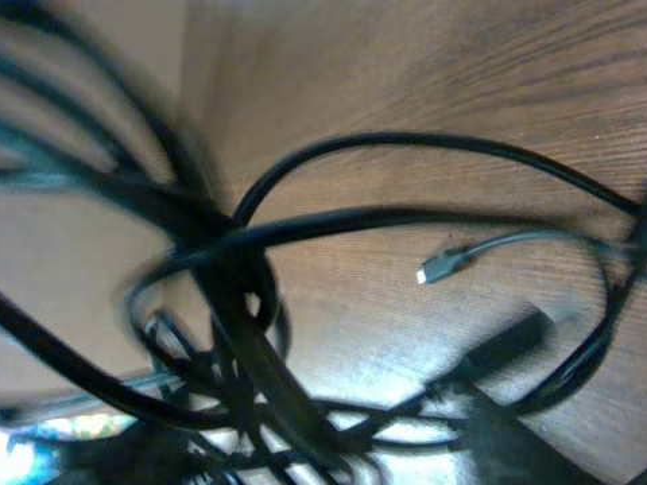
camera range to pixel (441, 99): 9 in
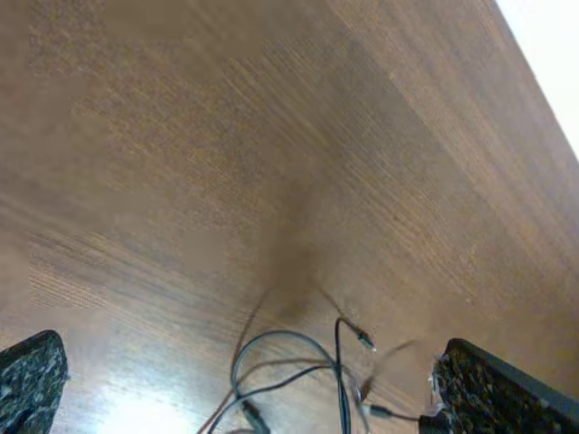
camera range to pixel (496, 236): 20 in
